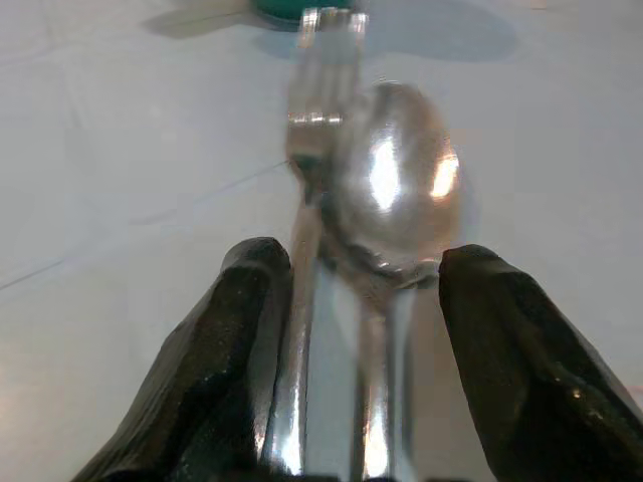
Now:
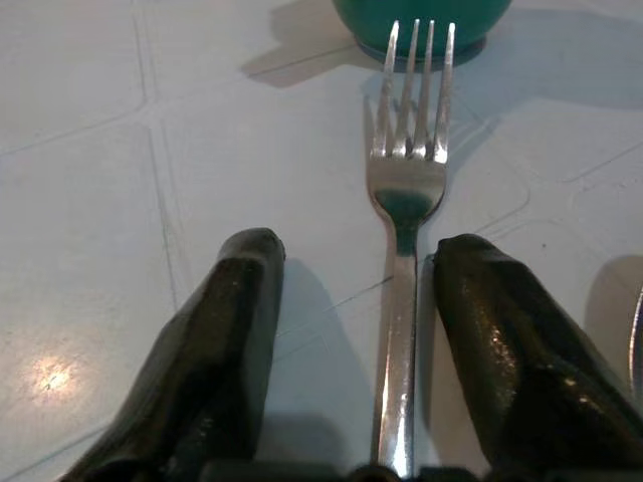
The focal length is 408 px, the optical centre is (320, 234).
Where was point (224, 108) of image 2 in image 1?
[128, 55]
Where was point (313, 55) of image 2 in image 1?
[211, 16]
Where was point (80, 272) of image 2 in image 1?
out of view
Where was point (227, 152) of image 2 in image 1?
[132, 87]
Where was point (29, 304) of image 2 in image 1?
out of view
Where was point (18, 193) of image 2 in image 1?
out of view
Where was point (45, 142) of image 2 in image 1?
out of view
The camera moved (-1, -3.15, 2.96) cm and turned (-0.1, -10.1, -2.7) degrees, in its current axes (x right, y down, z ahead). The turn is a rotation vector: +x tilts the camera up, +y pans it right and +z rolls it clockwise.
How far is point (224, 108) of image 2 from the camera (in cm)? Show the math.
Match in image 1: (128, 55)
Lens distortion: small
With the camera's turn undone = (128, 55) rotated by (0.1, 10.1, 2.7) degrees = (218, 58)
Parallax in y = 58 − 108 = -50 px
Pixels from centre = 58 − 234 = -176 px
Depth = (focal length × move down − pixels from centre × move ahead) / parallax = (408 × (-3.15) − (-176) × 2.96) / (-50) = (-1285.2 − (-520.96)) / (-50) = -764.24 / (-50) = 15.3 cm
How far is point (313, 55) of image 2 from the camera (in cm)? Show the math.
Match in image 1: (211, 16)
Lens distortion: small
With the camera's turn undone = (211, 16) rotated by (0.1, 10.1, 2.7) degrees = (295, 18)
Parallax in y = 18 − 55 = -37 px
Pixels from centre = 18 − 234 = -216 px
Depth = (focal length × move down − pixels from centre × move ahead) / parallax = (408 × (-3.15) − (-216) × 2.96) / (-37) = (-1285.2 − (-639.36)) / (-37) = -645.84 / (-37) = 17.5 cm
